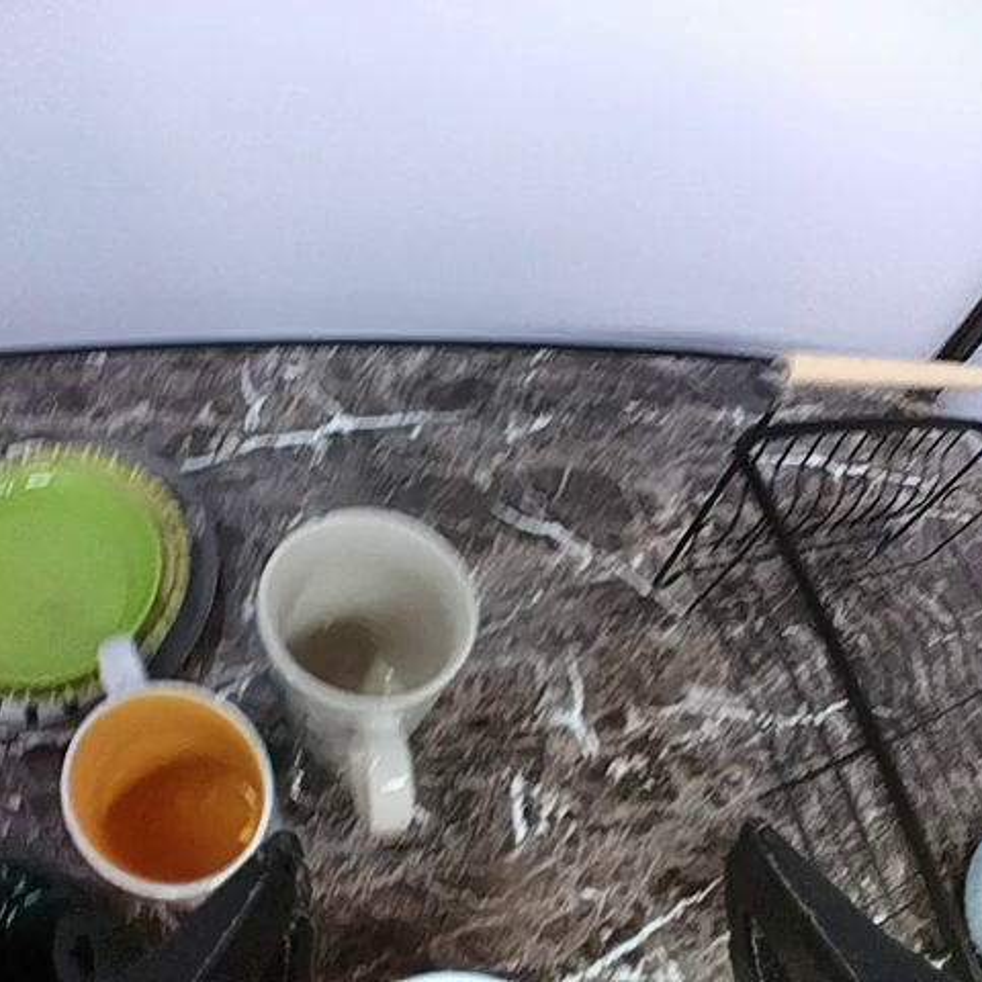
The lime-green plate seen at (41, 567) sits 370 millimeters from the gripper's fingertips.
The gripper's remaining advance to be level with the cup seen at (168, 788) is 136 millimeters.
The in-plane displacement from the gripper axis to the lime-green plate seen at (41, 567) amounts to 272 millimeters to the left and 92 millimeters down.
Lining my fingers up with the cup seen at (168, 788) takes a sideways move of 157 millimeters to the left.
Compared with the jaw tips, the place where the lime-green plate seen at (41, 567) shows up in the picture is higher.
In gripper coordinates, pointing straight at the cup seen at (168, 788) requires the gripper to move down.
